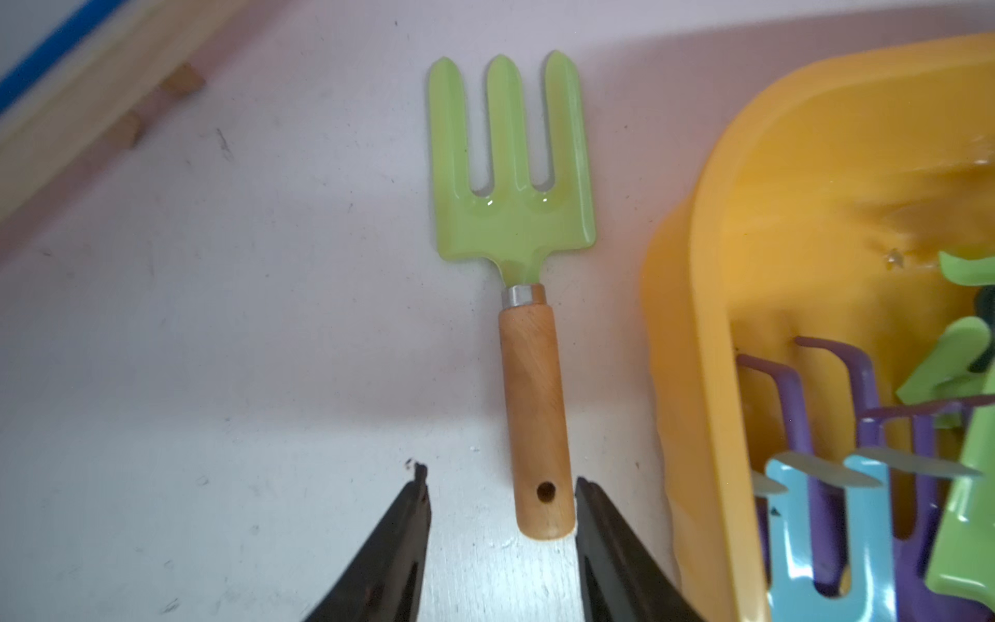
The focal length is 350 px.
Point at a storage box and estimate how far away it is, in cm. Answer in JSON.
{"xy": [709, 302], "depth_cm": 8.6}
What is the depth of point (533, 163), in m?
0.157
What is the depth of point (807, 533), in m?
0.119
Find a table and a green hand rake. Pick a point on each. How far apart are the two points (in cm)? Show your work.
Table: at (214, 377), depth ≈ 14.7 cm
Green hand rake: at (528, 349), depth ≈ 13.0 cm
Difference in the image plane ≈ 13.2 cm
Depth difference = 14.7 - 13.0 = 1.7 cm
Distance = √(difference in the image plane² + depth difference²) = √(13.2² + 1.7²) = 13.3 cm
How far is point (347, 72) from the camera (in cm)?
15.8
